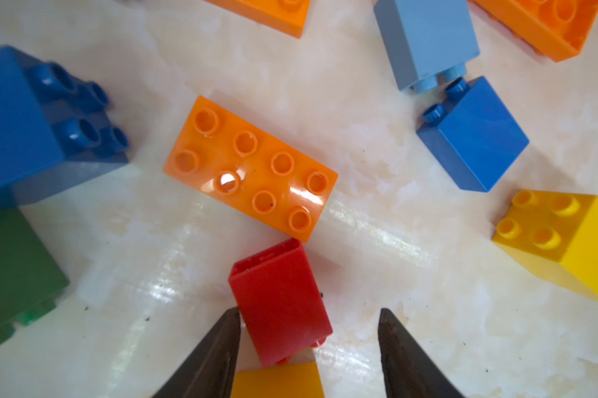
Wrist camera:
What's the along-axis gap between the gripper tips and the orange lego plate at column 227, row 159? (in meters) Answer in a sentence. Counting only the direction the gripper points, the orange lego plate at column 227, row 159 is ahead of the jaw tips by 0.026 m.
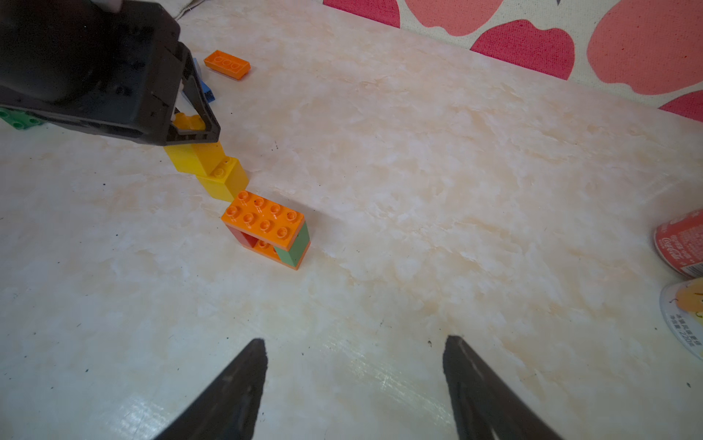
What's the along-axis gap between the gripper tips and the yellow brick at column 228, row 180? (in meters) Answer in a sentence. Counting only the direction the gripper points, the yellow brick at column 228, row 180 is ahead of the jaw tips by 0.177 m.
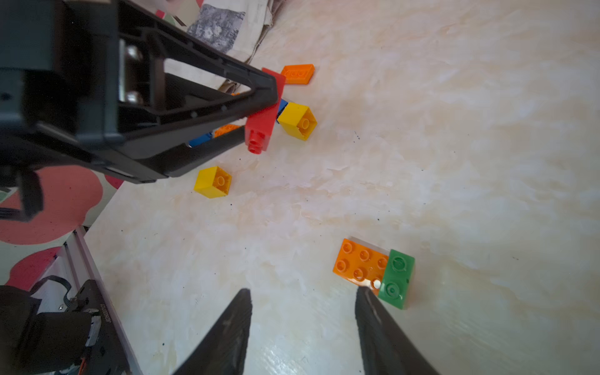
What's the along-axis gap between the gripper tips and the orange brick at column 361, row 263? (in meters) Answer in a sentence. Counting only the direction the gripper points, the orange brick at column 361, row 263 is ahead of the jaw tips by 0.075 m.
